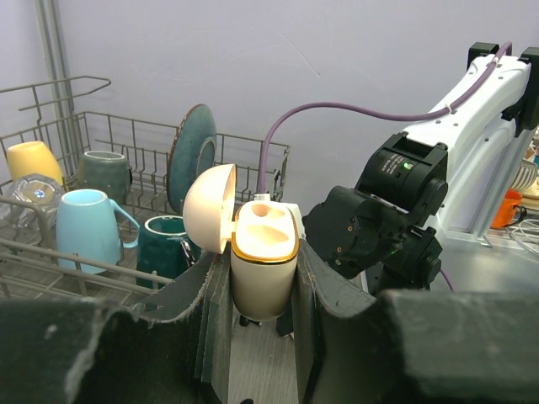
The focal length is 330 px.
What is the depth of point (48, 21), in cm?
69.3
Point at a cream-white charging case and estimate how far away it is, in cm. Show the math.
Pixel: (263, 236)
Endpoints: (204, 171), (289, 298)
Size in pixels = √((289 − 204)² + (298 − 171)²) = 153 px
Actual size ≈ 5.6 cm
Distance from the camera = focal length × actual size / size in pixels = 330 × 5.6 / 153 = 12.1 cm
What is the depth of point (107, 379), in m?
0.036
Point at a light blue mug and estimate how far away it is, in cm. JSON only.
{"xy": [87, 227], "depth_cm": 44.1}
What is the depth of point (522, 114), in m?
0.431
